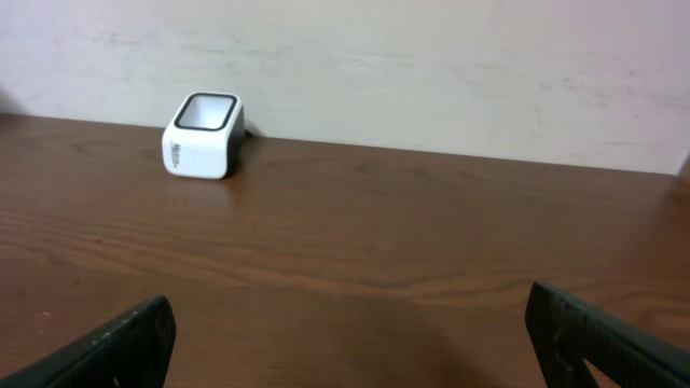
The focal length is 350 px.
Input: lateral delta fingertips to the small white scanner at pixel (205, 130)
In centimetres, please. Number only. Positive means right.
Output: -18.4
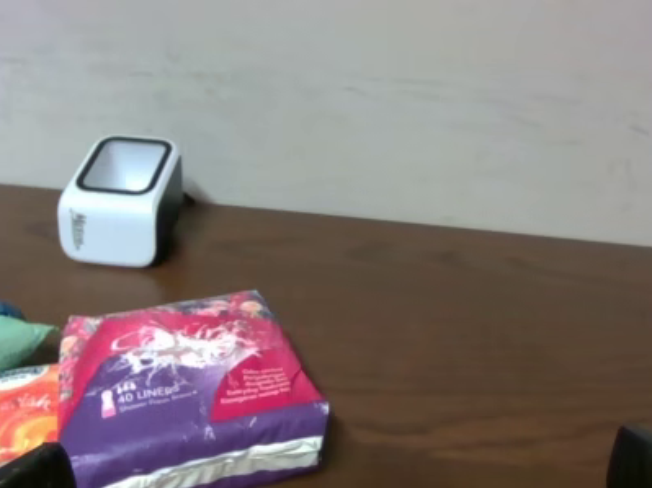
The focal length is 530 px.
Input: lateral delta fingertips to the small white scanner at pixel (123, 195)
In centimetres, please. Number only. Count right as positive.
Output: -18.4
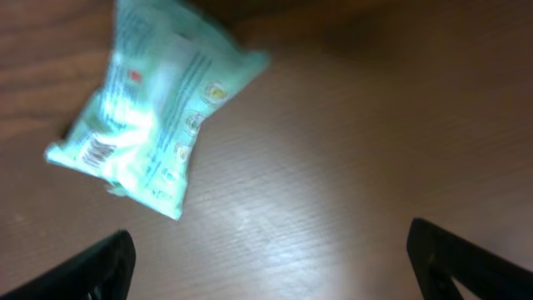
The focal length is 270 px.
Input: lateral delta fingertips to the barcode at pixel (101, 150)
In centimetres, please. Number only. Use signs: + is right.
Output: -9.7
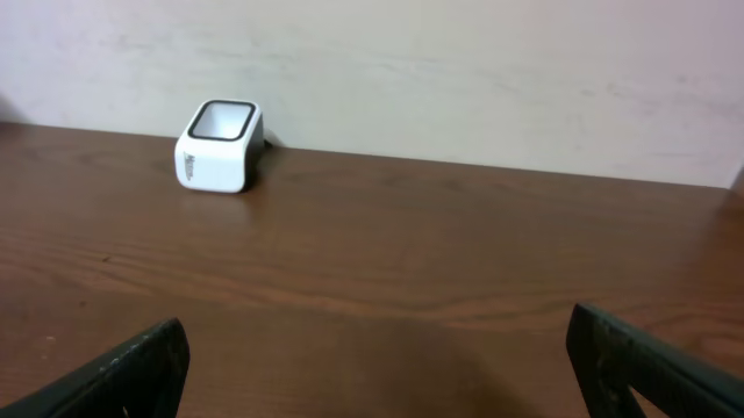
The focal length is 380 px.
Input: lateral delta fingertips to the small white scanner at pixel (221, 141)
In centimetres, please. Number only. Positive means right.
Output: -18.4
